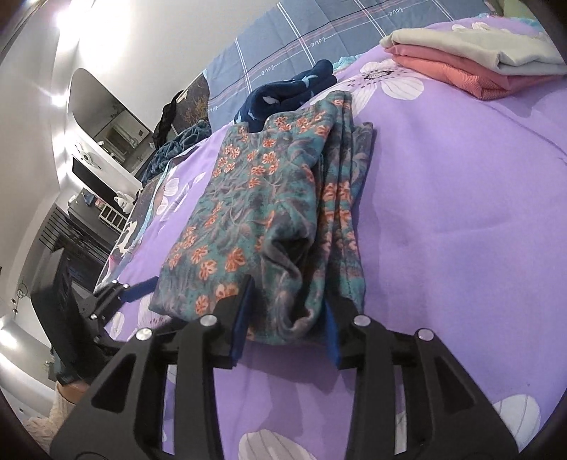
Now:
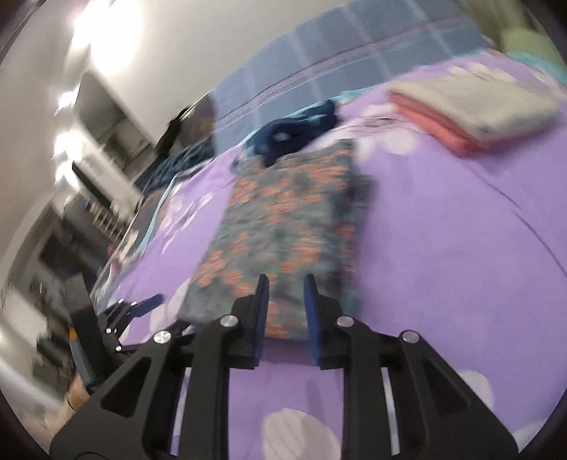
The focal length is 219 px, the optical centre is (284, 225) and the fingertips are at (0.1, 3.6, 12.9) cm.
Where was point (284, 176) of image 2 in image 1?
[267, 137]
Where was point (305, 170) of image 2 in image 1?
[291, 127]
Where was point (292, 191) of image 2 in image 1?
[275, 152]
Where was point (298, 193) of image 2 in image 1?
[282, 152]
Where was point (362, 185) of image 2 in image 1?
[360, 135]
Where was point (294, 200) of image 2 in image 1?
[276, 161]
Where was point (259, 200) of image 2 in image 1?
[242, 167]
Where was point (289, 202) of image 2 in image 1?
[271, 164]
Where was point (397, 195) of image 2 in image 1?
[404, 141]
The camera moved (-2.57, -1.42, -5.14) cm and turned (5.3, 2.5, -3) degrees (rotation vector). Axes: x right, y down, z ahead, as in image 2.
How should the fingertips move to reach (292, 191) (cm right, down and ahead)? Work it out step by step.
Match in image 1: (275, 152)
Lens distortion: small
Corrected for the turn = (275, 152) rotated by (-5.3, -2.5, 3) degrees = (269, 173)
Disparity in x = 269 - 292 = -23 px
Pixels from centre = 269 - 284 = -15 px
Depth = (focal length × move right - pixels from centre × move ahead) / disparity = (219 × (-2.57) - (-15) × (-5.14)) / (-23) = (-562.83 - 77.1) / (-23) = -639.93 / (-23) = 27.8 cm
Right of the camera = (x - centre x) × depth / focal length = (292 - 284) × 27.8 / 219 = 1.0 cm
Down from the camera = (y - centre y) × depth / focal length = (191 - 225) × 27.8 / 219 = -4.3 cm
Offset = (right, down, depth) - fingertips = (1.0, -4.3, 27.8) - (0.1, 3.6, 12.9) = (0.9, -7.9, 14.9) cm
Between the fingers? no
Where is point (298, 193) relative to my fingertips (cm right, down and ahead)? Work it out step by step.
Match in image 1: (282, 152)
Lens distortion: small
Corrected for the turn = (282, 152) rotated by (-5.3, -2.5, 3) degrees = (276, 174)
Disparity in x = 276 - 298 = -22 px
Pixels from centre = 276 - 284 = -8 px
Depth = (focal length × move right - pixels from centre × move ahead) / disparity = (219 × (-2.57) - (-8) × (-5.14)) / (-22) = (-562.83 - 41.12) / (-22) = -603.95 / (-22) = 27.5 cm
Right of the camera ≈ 1.9 cm
Down from the camera ≈ -4.1 cm
Offset = (right, down, depth) - fingertips = (1.9, -4.1, 27.5) - (0.1, 3.6, 12.9) = (1.8, -7.7, 14.6) cm
Between the fingers? no
